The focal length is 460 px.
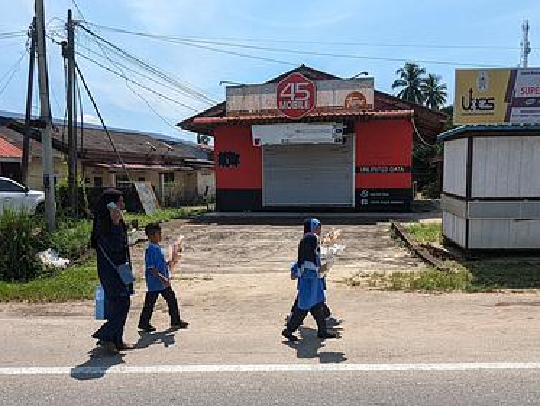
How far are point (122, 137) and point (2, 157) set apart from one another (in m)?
12.7

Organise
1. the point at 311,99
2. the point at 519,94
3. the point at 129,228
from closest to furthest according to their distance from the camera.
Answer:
the point at 519,94 → the point at 129,228 → the point at 311,99

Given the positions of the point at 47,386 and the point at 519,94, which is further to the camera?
the point at 519,94

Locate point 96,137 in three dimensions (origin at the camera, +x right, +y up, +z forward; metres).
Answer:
(-9.73, 3.68, 24.67)

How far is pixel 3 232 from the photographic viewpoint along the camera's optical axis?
7978mm

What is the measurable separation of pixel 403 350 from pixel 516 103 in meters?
5.79

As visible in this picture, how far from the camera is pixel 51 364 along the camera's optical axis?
388 cm

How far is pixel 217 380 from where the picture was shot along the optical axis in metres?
3.62

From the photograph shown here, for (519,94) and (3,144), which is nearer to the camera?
(519,94)

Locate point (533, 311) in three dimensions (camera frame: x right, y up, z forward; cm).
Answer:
(312, -129, 575)

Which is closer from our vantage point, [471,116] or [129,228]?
[471,116]

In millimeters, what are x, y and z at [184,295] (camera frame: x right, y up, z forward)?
(-1260, -1346, 6580)

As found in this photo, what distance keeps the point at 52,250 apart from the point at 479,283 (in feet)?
24.7

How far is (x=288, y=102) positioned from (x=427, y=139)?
820 centimetres

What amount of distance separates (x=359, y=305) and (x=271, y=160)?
12691mm

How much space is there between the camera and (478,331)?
497 centimetres

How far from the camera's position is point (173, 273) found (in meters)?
8.11

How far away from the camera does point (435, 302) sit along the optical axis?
616 centimetres

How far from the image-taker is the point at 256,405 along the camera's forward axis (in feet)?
10.6

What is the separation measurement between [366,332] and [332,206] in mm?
13121

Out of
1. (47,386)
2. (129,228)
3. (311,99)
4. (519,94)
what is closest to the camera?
(47,386)

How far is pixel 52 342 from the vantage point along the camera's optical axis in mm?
4440

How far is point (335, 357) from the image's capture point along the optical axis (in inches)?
165
